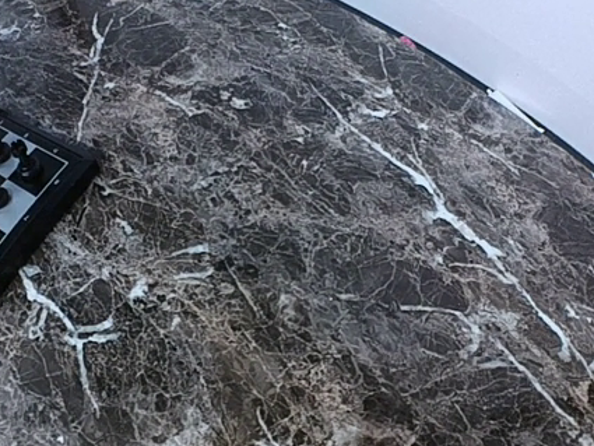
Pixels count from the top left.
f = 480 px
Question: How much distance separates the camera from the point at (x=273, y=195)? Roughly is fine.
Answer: 32 cm

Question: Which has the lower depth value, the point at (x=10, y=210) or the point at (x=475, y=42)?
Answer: the point at (x=10, y=210)

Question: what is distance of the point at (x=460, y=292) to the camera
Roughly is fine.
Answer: 30 cm

